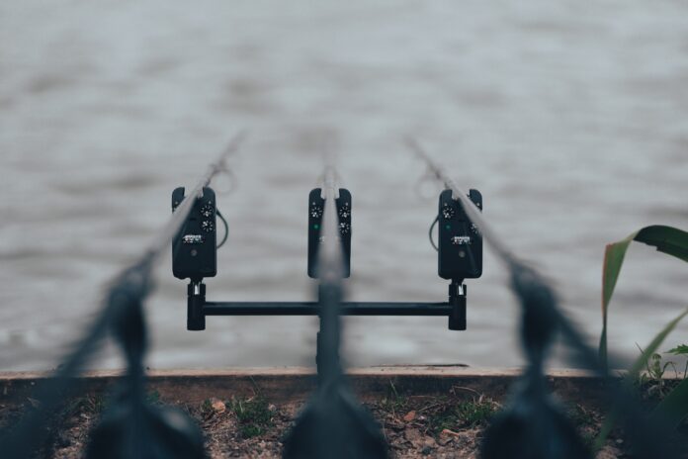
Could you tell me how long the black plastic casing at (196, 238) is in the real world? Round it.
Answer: Physically, the black plastic casing at (196, 238) is about 0.1 m in length.
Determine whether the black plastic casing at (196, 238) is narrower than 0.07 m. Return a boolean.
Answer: true
